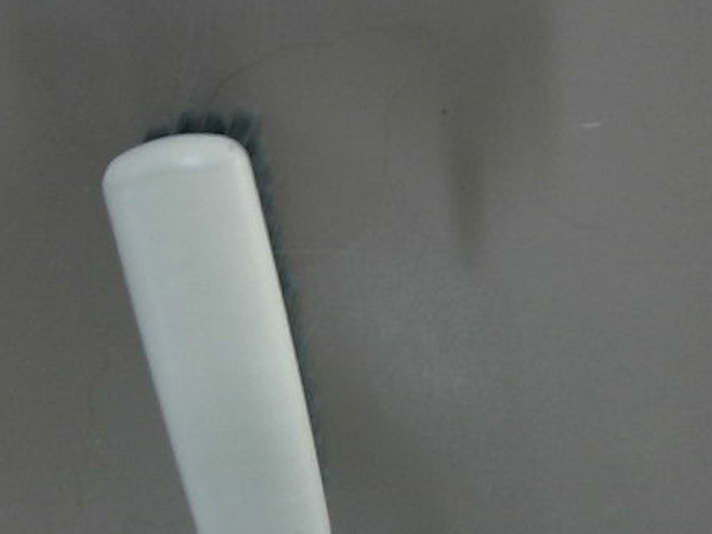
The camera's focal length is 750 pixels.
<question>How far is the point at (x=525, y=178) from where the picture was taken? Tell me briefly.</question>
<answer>About 9.9 inches.</answer>
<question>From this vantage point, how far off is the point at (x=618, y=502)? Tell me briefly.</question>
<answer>I'd estimate 11.3 inches.</answer>
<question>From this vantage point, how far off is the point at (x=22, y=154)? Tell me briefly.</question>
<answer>9.6 inches, roughly.</answer>
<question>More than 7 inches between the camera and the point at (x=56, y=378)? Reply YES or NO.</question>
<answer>YES</answer>
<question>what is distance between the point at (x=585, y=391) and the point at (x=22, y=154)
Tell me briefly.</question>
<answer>Around 8.3 inches.</answer>
